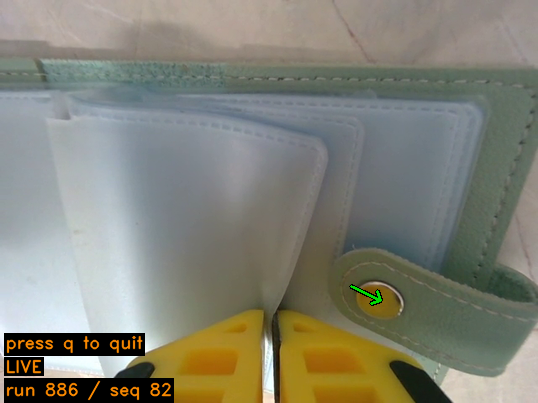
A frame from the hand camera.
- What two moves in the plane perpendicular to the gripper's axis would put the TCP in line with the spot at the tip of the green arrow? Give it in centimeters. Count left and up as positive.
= [-2.3, 2.4]
